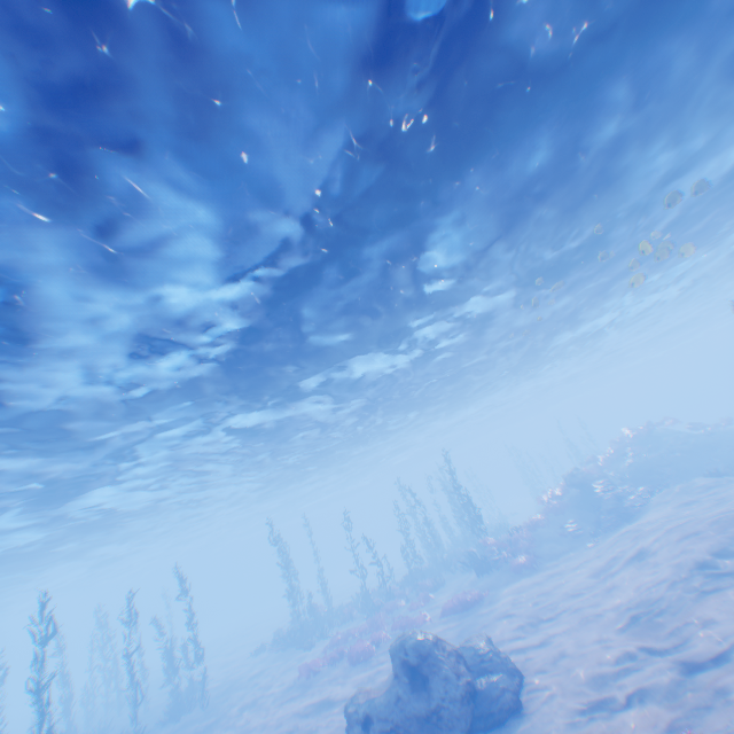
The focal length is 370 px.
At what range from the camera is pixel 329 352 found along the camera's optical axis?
1631cm

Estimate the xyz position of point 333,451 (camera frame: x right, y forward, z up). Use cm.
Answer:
(-326, 3531, -811)

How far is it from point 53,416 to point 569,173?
1896 cm

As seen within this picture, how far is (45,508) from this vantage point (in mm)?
20391

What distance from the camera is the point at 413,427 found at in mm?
39688

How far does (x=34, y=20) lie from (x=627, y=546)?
22.4m

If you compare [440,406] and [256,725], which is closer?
[256,725]

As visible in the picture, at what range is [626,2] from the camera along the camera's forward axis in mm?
7367

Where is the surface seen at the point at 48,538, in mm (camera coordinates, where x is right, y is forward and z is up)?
(-22384, 25812, -12059)

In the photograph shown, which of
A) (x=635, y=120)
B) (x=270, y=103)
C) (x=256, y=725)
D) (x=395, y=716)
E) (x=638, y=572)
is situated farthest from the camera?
(x=256, y=725)

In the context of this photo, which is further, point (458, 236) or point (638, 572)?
point (638, 572)

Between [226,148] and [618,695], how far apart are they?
1452 cm

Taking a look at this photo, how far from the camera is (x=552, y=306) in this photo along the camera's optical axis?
71.6ft

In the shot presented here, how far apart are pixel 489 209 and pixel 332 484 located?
52.0 meters

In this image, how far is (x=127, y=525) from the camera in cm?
3127

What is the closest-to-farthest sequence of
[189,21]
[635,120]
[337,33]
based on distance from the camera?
[189,21] → [337,33] → [635,120]

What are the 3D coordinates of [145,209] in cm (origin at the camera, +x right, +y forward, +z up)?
(-451, 746, 321)

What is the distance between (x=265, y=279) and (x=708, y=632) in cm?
1430

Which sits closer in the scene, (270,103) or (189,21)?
(189,21)

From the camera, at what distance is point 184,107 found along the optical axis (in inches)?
243

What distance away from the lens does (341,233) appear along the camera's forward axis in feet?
33.1

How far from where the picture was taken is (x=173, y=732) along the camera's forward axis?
61.2ft

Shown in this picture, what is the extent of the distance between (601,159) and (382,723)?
57.0 ft
